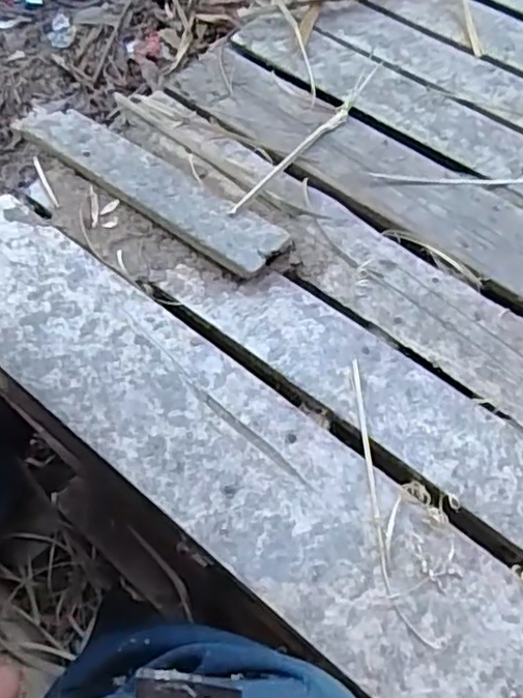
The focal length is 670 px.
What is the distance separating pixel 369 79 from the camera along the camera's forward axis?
0.683 metres

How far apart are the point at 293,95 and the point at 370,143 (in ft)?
0.332

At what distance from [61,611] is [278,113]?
576 mm

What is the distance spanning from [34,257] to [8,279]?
29 mm

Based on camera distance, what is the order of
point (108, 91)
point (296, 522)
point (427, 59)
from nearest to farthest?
point (296, 522), point (427, 59), point (108, 91)

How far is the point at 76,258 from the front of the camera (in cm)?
57.0

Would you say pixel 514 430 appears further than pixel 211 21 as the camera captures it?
No

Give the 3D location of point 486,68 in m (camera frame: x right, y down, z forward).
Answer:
(0.243, -0.302, 0.705)

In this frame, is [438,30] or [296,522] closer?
[296,522]

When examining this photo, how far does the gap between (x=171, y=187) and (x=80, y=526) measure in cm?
35.8

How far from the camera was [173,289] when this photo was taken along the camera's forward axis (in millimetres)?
563

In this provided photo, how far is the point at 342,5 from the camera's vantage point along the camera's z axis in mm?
758

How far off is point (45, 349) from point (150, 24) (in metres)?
0.906

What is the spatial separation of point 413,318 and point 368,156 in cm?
18.6

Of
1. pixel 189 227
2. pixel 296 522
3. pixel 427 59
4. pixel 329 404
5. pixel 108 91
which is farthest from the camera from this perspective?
pixel 108 91

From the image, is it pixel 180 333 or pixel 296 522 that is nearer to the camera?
pixel 296 522

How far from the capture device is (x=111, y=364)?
1.704ft

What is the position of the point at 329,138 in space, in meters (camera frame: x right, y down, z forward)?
(0.067, -0.207, 0.648)

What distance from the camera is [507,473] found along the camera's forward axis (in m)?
0.475

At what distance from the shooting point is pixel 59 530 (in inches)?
28.84

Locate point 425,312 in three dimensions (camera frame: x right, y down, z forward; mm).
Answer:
(134, -30, 546)

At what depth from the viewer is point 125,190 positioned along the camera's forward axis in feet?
1.953

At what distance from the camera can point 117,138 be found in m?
0.637
